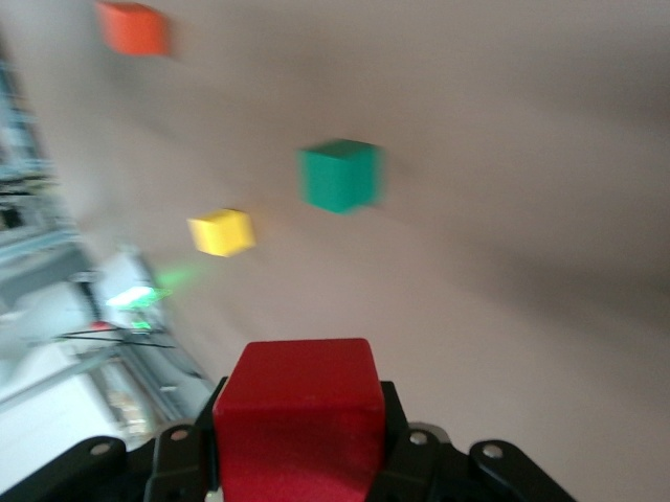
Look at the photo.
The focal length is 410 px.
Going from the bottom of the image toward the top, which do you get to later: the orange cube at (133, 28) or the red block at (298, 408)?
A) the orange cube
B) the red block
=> A
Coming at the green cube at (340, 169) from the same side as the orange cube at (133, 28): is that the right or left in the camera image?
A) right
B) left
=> B
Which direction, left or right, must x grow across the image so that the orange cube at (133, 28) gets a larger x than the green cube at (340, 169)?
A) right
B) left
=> B
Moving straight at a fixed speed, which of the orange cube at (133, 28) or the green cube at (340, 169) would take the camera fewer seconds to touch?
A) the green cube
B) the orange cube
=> A
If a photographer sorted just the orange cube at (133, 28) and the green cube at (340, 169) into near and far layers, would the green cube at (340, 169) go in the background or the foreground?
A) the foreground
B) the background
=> A
